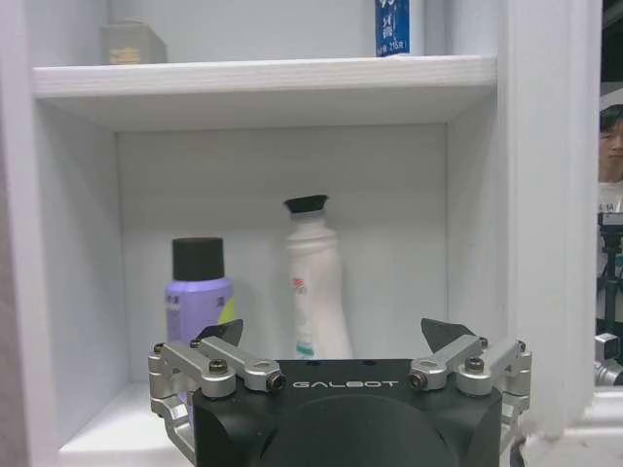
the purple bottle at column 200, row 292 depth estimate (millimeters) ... 239
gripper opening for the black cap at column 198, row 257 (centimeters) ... 3.2
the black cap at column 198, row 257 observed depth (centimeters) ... 24.4
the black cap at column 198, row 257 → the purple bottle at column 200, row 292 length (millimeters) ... 22
